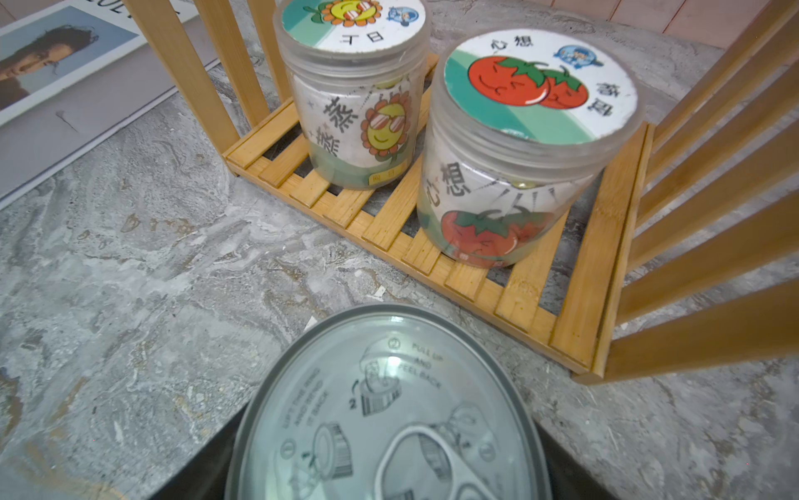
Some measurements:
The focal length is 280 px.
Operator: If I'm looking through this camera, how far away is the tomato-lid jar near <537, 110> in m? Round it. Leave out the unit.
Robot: 0.11
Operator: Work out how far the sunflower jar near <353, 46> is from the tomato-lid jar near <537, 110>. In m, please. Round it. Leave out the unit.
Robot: 0.09
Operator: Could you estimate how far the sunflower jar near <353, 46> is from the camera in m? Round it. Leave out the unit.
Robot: 0.13
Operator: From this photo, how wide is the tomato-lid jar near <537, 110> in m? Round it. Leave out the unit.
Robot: 0.08
